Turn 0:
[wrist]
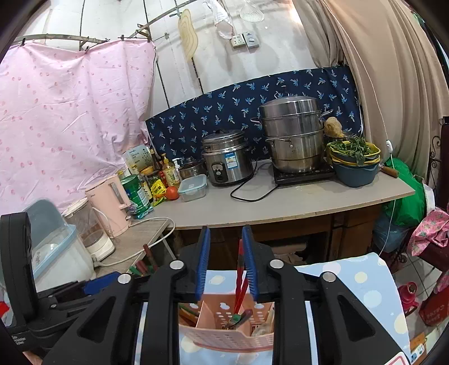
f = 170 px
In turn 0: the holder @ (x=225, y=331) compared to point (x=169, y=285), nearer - point (x=169, y=285)
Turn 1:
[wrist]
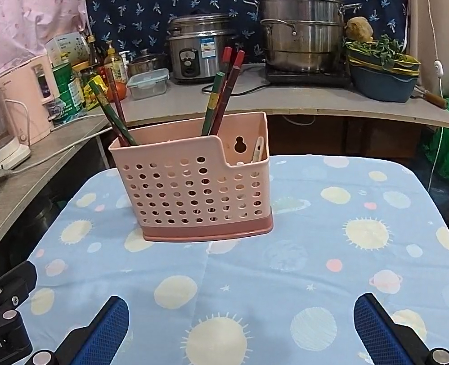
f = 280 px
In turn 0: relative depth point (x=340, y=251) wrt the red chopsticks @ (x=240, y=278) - 50.5 centimetres
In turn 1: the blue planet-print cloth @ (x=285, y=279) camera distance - 29.2 centimetres
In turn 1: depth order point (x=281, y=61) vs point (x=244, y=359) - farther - point (x=281, y=61)
